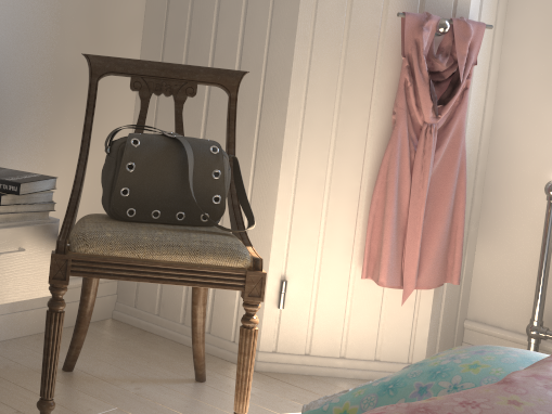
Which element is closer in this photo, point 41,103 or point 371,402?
point 371,402

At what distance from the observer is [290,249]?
9.57 feet

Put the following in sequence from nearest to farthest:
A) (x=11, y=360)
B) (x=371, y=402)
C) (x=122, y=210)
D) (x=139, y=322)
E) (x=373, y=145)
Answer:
(x=371, y=402), (x=122, y=210), (x=11, y=360), (x=373, y=145), (x=139, y=322)

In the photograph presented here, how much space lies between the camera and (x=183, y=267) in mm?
2315

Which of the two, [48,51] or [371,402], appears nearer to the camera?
[371,402]

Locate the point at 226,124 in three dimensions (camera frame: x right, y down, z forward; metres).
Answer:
(-0.15, -0.26, 2.97)

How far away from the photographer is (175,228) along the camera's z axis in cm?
241

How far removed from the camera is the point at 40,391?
2.29m

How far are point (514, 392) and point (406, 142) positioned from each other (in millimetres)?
2044

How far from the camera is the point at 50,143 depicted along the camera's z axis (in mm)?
2894

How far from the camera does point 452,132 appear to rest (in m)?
2.93

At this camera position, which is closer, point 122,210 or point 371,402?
point 371,402

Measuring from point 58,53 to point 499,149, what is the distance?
1444 millimetres

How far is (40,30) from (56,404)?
42.7 inches

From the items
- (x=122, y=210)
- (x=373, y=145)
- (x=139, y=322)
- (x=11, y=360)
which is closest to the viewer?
(x=122, y=210)

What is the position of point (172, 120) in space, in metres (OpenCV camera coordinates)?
(-0.33, -0.28, 3.09)

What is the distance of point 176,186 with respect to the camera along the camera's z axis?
95.2 inches

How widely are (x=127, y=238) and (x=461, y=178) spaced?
1.14m

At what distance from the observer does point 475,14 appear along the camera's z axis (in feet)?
9.63

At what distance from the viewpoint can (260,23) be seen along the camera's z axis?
288 centimetres

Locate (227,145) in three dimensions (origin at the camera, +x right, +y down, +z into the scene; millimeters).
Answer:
(-138, -173, 2700)

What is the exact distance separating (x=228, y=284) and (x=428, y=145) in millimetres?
855

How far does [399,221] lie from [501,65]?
2.17 ft
